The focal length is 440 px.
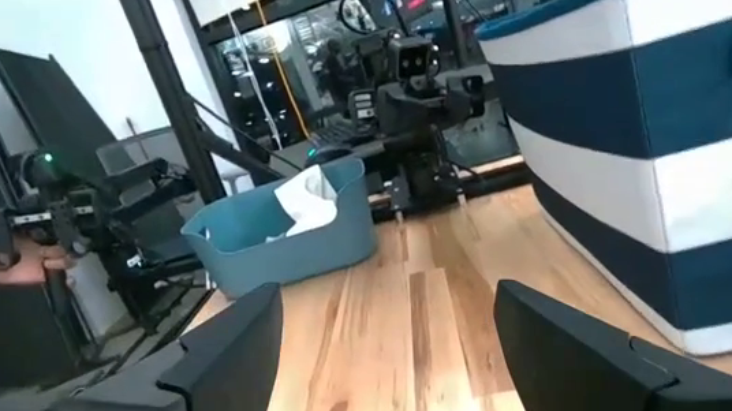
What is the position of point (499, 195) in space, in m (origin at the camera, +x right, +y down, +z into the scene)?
(0.214, -0.015, 0.718)

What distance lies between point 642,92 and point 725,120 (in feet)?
0.16

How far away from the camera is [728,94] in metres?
0.24

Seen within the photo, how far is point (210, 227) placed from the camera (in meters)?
0.71

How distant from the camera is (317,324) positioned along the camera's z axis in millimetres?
498

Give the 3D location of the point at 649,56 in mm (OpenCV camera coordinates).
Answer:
(148, -78, 236)

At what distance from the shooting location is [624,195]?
304 mm

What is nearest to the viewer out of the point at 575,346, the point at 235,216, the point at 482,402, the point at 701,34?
the point at 575,346

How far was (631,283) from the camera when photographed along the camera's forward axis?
0.36 meters

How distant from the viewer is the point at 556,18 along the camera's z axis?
0.28 m

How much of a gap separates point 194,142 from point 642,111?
2.169ft

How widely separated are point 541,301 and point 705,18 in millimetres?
219

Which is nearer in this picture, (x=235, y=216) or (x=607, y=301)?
(x=607, y=301)

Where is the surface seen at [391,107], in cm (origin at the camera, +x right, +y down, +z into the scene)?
(3.1, -12.2, 55.3)

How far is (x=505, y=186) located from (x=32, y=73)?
9.355 feet

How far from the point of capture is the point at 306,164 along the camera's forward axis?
43.79 inches

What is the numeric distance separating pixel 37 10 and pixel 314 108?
203.2cm

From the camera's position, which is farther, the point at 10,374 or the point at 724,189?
the point at 10,374

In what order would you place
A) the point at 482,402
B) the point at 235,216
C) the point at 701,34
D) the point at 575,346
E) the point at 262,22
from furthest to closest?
the point at 262,22
the point at 235,216
the point at 482,402
the point at 701,34
the point at 575,346

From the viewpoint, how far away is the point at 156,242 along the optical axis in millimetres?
2221

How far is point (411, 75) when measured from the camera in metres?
0.59

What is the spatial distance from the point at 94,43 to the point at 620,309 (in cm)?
349.0

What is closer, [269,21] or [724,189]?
[724,189]
